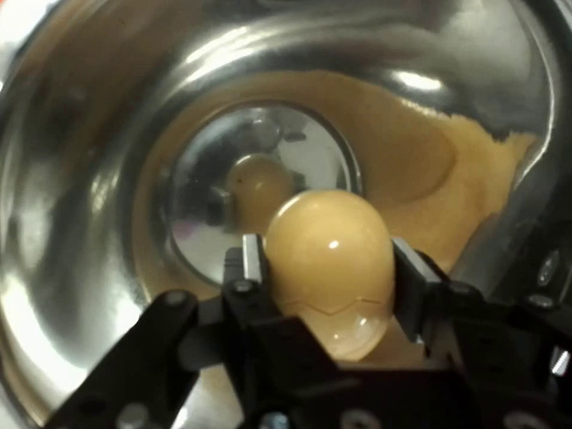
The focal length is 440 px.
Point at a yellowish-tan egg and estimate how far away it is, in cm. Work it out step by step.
Location: (335, 261)
Edge pixels: (275, 290), (394, 261)
Size in pixels = √((394 − 275)² + (290 − 261)²) = 122 px
Actual size ≈ 4.1 cm
Distance from the camera = focal length × actual size / size in pixels = 440 × 4.1 / 122 = 14.8 cm
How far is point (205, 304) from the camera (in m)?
0.126
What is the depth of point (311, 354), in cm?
9.2
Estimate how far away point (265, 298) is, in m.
0.122
